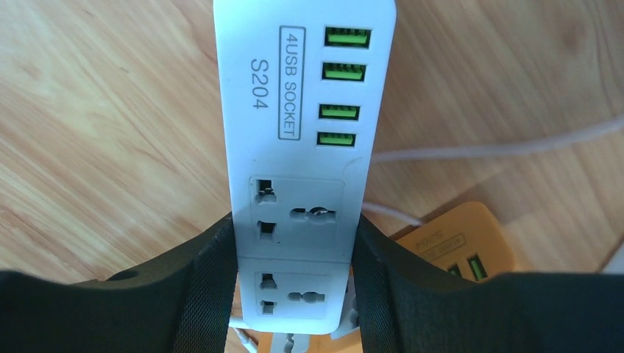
The distance from the camera to pixel <596, 43> is 121 mm.
The depth of pixel <94, 76> is 152 mm.
Pixel <201, 134> has a depth from the camera of 161 mm.
In this photo, of pixel <233, 281> and pixel <254, 73>, the more distant one is pixel <233, 281>.
The depth of pixel <182, 95> is 152 mm.
From the viewpoint of this photo, pixel <152, 14> is 135 mm away.
